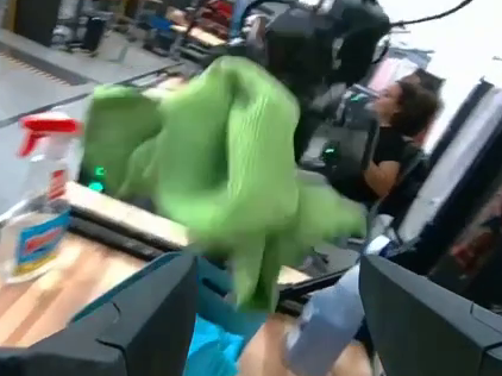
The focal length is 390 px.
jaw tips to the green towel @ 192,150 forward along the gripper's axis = 15.3cm
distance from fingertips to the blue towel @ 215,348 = 41.2cm
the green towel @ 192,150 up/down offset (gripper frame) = Up by 0.4cm
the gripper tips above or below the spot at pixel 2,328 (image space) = Above
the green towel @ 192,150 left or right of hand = Left
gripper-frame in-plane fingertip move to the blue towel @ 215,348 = Left by 5.3cm / down by 27.8cm
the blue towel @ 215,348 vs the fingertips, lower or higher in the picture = Lower
